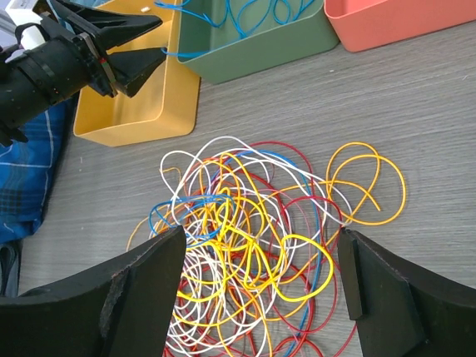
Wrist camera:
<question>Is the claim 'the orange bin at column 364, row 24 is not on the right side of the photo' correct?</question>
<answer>no</answer>
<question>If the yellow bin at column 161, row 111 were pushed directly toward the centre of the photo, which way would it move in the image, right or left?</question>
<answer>right</answer>
